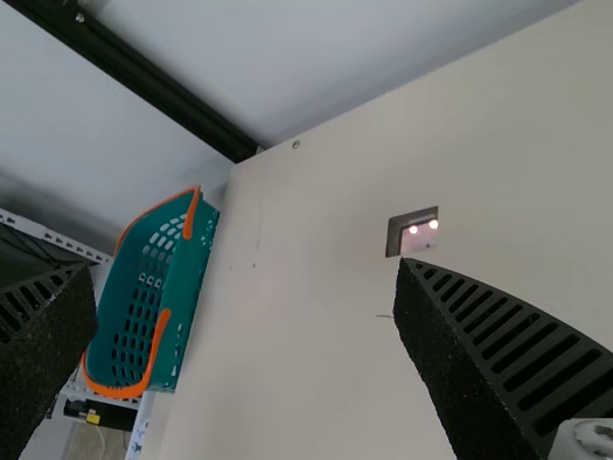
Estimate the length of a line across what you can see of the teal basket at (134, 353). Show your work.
Physical size ≈ 38.7 cm
Edge pixels: (121, 399), (183, 192)
Apparent size = sqrt((183 - 121)^2 + (399 - 192)^2) = 216 px
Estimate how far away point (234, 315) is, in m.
0.681
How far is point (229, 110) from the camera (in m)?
0.779
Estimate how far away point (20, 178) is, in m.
1.187
